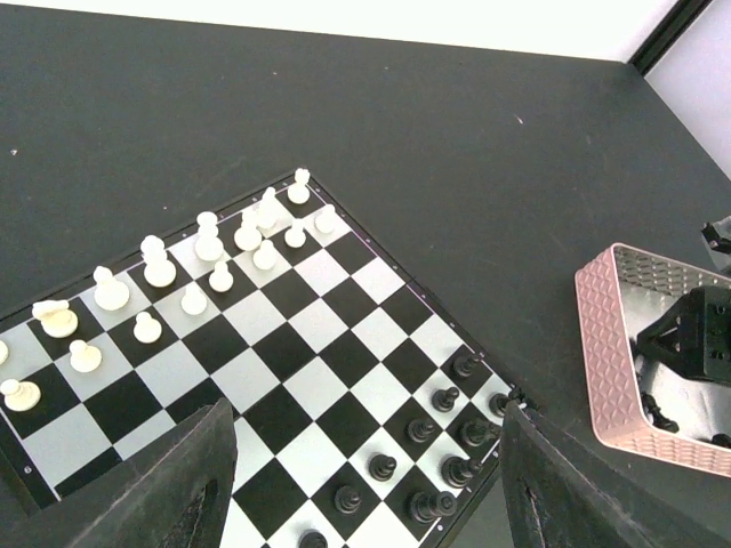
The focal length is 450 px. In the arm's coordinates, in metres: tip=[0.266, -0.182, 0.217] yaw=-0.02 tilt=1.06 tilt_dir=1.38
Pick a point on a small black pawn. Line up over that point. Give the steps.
Small black pawn: at (382, 467)
Where the gripper would land: (272, 519)
Gap right in the picture ≈ 0.060 m
Gap up in the picture ≈ 0.028 m
Picture right, in the arm's axes = (cos(yaw), sin(yaw)) = (cos(-0.02), sin(-0.02)) = (1.000, -0.020)
Picture up, in the arm's axes = (-sin(yaw), cos(yaw)) = (0.020, 1.000)
Move = gap right × picture right + gap up × picture up = 0.060 × (1.000, -0.020) + 0.028 × (0.020, 1.000) = (0.061, 0.027) m
New position = tip + move = (0.266, -0.182) + (0.061, 0.027) = (0.327, -0.155) m
Distance to move = √(0.061² + 0.027²) = 0.067 m
Lined up before moving (within 0.02 m)? 0.067 ≥ 0.02, so no
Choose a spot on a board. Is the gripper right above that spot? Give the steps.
Board: at (328, 348)
Where the gripper would land: (272, 519)
Gap right in the picture ≈ 0.025 m
Gap up in the picture ≈ 0.106 m
Picture right, in the arm's axes = (cos(yaw), sin(yaw)) = (cos(-0.02), sin(-0.02)) = (1.000, -0.020)
Picture up, in the arm's axes = (-sin(yaw), cos(yaw)) = (0.020, 1.000)
Move = gap right × picture right + gap up × picture up = 0.025 × (1.000, -0.020) + 0.106 × (0.020, 1.000) = (0.027, 0.105) m
New position = tip + move = (0.266, -0.182) + (0.027, 0.105) = (0.293, -0.077) m
Distance to move = √(0.027² + 0.105²) = 0.108 m
Lined up (within 0.02 m)? 0.108 ≥ 0.02, so no
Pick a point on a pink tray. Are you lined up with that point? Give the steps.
Pink tray: at (628, 279)
Where the gripper would land: (272, 519)
Gap right in the picture ≈ 0.322 m
Gap up in the picture ≈ 0.220 m
Picture right, in the arm's axes = (cos(yaw), sin(yaw)) = (cos(-0.02), sin(-0.02)) = (1.000, -0.020)
Picture up, in the arm's axes = (-sin(yaw), cos(yaw)) = (0.020, 1.000)
Move = gap right × picture right + gap up × picture up = 0.322 × (1.000, -0.020) + 0.220 × (0.020, 1.000) = (0.326, 0.214) m
New position = tip + move = (0.266, -0.182) + (0.326, 0.214) = (0.592, 0.032) m
Distance to move = √(0.326² + 0.214²) = 0.390 m
Lined up (within 0.02 m)? 0.390 ≥ 0.02, so no
